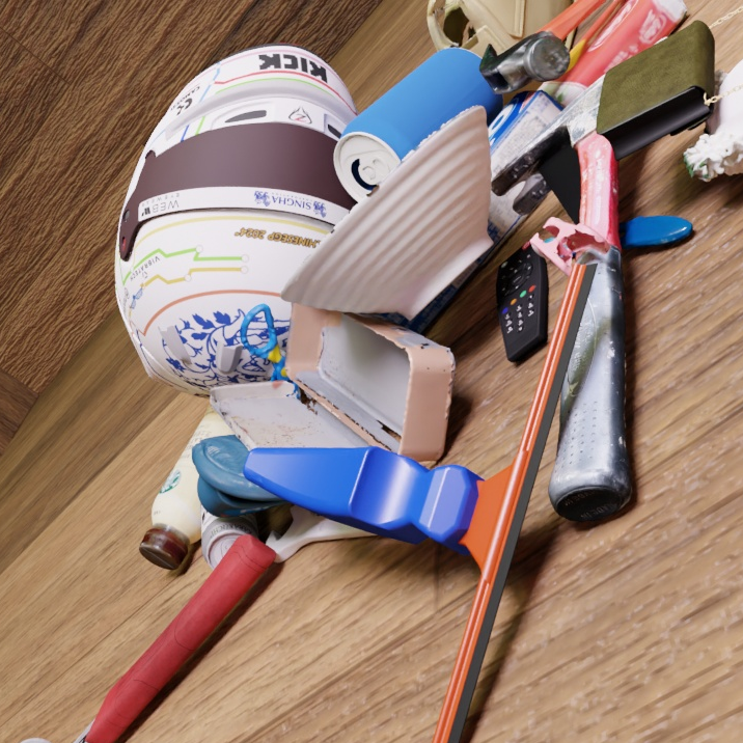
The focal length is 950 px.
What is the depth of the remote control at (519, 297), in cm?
61.7
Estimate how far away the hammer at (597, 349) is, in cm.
52.2
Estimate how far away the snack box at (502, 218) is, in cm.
74.0
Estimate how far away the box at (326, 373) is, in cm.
65.0
